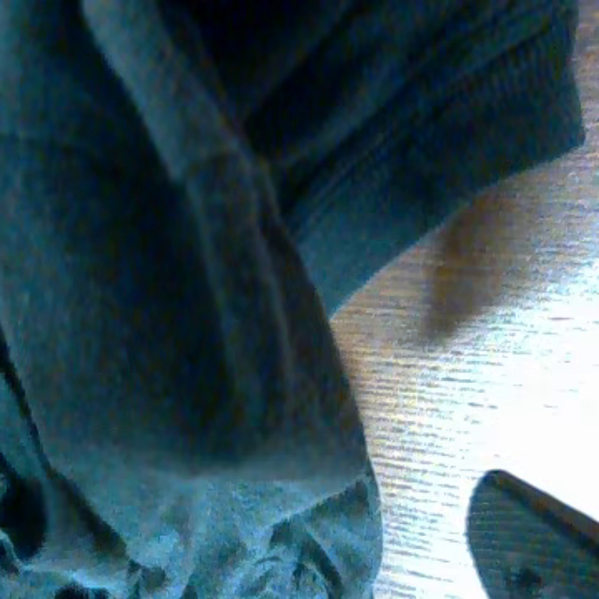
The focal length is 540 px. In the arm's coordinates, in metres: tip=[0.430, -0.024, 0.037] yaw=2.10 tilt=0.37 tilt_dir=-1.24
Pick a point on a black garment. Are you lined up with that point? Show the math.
Black garment: at (54, 200)
Where the gripper would land: (295, 375)
Offset right in the picture ≈ -0.016 m
Offset up in the picture ≈ 0.054 m
Picture right, in the arm's axes = (cos(yaw), sin(yaw)) = (cos(2.10), sin(2.10)) = (-0.505, 0.863)
Picture up, in the arm's axes = (-sin(yaw), cos(yaw)) = (-0.863, -0.505)
Move = offset right · picture right + offset up · picture up = -0.016 · (-0.505, 0.863) + 0.054 · (-0.863, -0.505) = (-0.039, -0.041) m
New position = tip + move = (0.430, -0.024) + (-0.039, -0.041) = (0.391, -0.065) m
Distance to move = √((-0.039)² + (-0.041)²) = 0.057 m
Lined up (within 0.02 m)? 0.057 ≥ 0.02, so no
